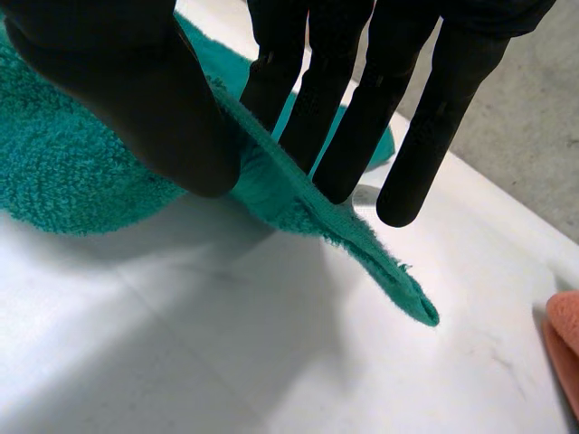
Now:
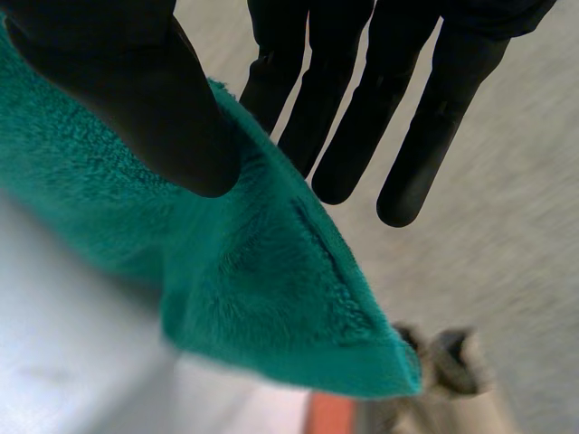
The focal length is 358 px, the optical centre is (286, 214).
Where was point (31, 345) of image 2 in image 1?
[175, 235]
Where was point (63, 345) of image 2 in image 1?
[217, 237]
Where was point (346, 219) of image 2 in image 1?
[512, 102]
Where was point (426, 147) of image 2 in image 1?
on the gripper
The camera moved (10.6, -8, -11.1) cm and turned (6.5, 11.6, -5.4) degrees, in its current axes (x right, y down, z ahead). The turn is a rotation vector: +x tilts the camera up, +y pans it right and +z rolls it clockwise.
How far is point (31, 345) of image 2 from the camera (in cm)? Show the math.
Match in image 1: (175, 235)
Lens distortion: small
Without the rotation = (175, 235) rotated by (-6.5, -11.6, 5.4) degrees = (83, 265)
Shift in y = 265 - 345 = -80 px
Pixels from centre = 265 - 214 = 51 px
Depth = (focal length * move down - pixels from centre * move ahead) / shift = (358 * (-8) - 51 * (-11.1)) / (-80) = (-2864 - (-566.1)) / (-80) = -2297.9 / (-80) = 28.7 cm
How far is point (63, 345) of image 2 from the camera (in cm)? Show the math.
Match in image 1: (217, 237)
Lens distortion: small
Without the rotation = (217, 237) rotated by (-6.5, -11.6, 5.4) degrees = (132, 270)
Shift in y = 270 - 345 = -75 px
Pixels from centre = 270 - 214 = 56 px
Depth = (focal length * move down - pixels from centre * move ahead) / shift = (358 * (-8) - 56 * (-11.1)) / (-75) = (-2864 - (-621.6)) / (-75) = -2242.4 / (-75) = 29.9 cm
